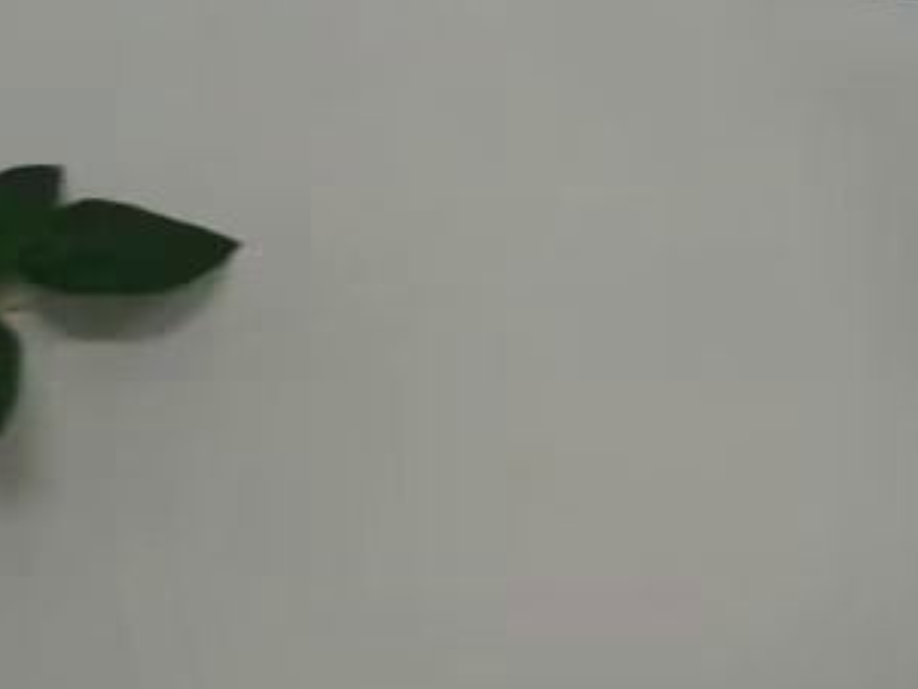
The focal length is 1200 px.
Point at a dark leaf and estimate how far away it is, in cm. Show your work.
Pixel: (93, 242)
Opposite edges: (25, 248), (236, 248)
Size in the image = 236 - 25 = 211 px
Physical size ≈ 7.0 cm
Distance from the camera = focal length × physical size / size in the image = 1200 × 7.0 / 211 = 39.8 cm
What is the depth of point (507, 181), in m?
0.480
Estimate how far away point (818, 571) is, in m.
0.468
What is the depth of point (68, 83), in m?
0.412
